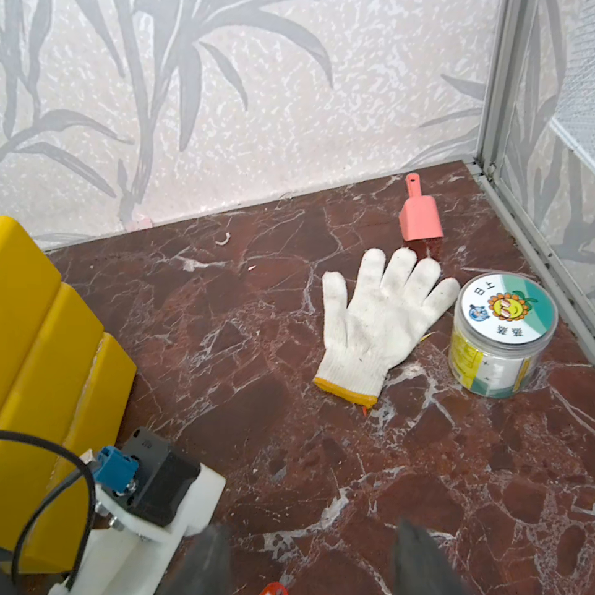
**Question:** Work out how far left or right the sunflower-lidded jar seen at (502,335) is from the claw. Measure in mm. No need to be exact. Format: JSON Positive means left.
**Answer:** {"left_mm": -165}

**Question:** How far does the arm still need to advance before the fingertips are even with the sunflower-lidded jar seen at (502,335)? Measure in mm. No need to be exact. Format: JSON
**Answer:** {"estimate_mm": 251}

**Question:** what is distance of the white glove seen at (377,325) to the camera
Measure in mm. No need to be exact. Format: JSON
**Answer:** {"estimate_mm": 485}

